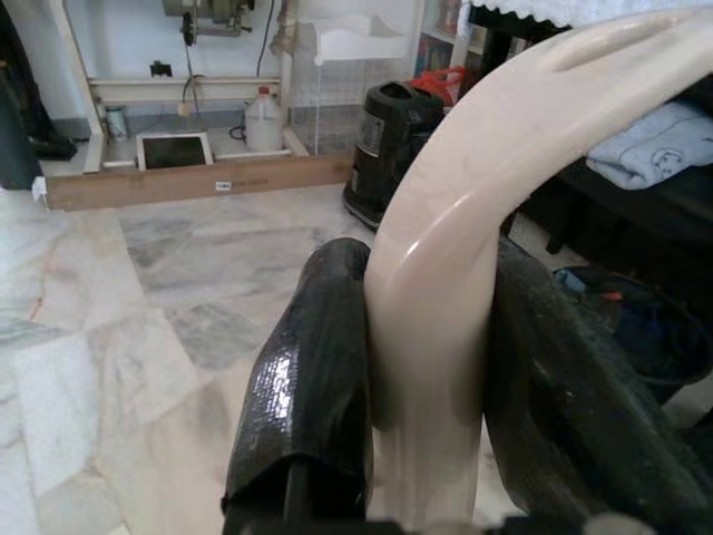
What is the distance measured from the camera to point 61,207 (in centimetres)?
137.4

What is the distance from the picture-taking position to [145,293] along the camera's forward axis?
1.13 meters

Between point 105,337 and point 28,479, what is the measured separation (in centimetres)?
31.5

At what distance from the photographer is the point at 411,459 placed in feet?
0.26

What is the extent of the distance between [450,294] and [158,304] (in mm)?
1157

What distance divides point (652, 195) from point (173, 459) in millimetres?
1007

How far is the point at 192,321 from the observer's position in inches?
41.97

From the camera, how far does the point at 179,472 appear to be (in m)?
0.79

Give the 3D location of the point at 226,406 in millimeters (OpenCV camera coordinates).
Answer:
(-259, 288, 891)

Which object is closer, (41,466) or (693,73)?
(693,73)

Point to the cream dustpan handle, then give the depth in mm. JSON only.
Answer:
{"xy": [446, 291], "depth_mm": 62}

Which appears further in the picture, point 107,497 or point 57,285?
point 57,285

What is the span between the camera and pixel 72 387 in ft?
2.94

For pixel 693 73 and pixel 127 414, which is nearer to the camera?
pixel 693 73

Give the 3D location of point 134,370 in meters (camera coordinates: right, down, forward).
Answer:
(-0.466, 0.230, 0.940)

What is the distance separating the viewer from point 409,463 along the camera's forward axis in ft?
0.26

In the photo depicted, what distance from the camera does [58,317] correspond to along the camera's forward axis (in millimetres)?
1041

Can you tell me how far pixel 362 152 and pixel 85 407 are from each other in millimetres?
982
